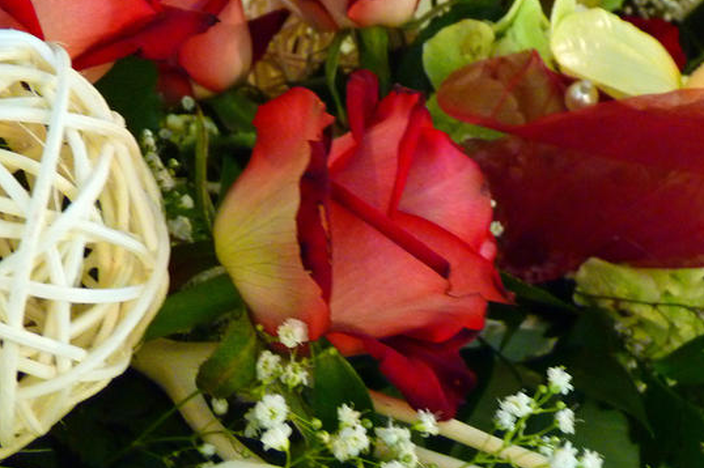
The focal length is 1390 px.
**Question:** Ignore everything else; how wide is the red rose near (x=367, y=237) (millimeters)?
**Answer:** About 52 millimeters.

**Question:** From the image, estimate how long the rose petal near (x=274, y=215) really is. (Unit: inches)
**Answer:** About 1.8 inches.

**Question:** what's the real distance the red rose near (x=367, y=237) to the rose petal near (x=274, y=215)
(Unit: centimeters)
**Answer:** About 1.9 centimeters.

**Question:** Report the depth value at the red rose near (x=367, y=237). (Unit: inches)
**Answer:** About 10.5 inches.

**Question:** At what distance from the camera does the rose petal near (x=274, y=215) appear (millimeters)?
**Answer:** About 270 millimeters.

